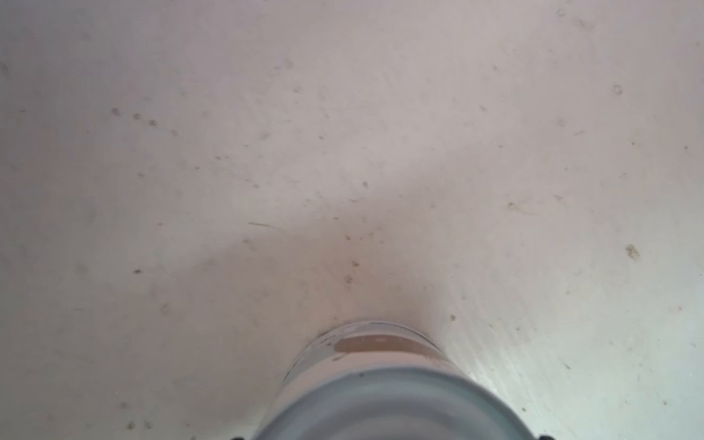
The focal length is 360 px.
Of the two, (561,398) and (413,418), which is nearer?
(413,418)

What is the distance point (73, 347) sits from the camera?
0.126m

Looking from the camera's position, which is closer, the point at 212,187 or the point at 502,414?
the point at 502,414

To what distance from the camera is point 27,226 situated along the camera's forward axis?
0.128 m

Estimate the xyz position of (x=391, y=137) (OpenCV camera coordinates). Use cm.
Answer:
(1.7, -3.0, 14.5)

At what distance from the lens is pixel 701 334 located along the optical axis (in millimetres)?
154

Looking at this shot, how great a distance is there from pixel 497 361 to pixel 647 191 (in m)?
0.105

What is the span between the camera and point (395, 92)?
0.147 meters

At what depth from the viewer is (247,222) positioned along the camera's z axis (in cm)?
13.6

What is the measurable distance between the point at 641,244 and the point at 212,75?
19.3 centimetres

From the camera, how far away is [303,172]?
14.0 cm

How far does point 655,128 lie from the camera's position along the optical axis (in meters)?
0.161

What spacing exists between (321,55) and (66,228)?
0.103 meters

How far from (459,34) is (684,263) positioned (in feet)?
0.480

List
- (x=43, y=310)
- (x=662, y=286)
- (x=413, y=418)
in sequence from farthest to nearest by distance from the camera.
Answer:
1. (x=662, y=286)
2. (x=43, y=310)
3. (x=413, y=418)

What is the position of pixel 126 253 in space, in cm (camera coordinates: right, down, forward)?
(-7.5, 1.1, 13.0)

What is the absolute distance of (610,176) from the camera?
0.511ft

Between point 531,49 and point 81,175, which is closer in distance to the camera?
point 81,175

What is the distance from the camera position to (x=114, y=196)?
13.2 centimetres

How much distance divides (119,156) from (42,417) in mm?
82

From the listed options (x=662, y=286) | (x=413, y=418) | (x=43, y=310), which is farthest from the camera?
(x=662, y=286)

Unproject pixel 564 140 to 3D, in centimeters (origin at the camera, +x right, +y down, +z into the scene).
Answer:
(9.5, -3.3, 15.5)

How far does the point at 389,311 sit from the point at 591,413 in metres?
0.103
